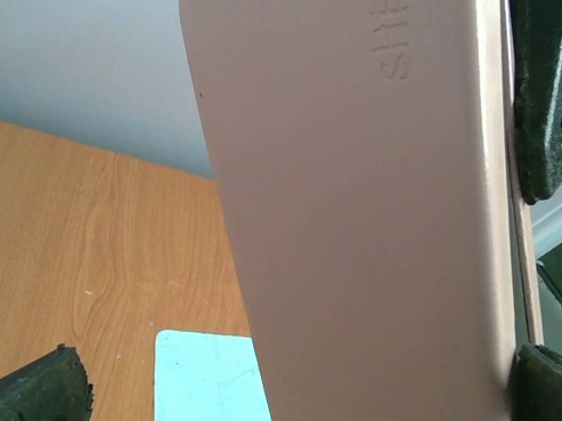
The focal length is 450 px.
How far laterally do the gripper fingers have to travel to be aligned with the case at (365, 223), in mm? right: 13
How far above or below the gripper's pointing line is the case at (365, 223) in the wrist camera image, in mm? up: 31
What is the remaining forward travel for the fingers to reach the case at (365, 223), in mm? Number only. 10
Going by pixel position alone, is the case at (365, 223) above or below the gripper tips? above
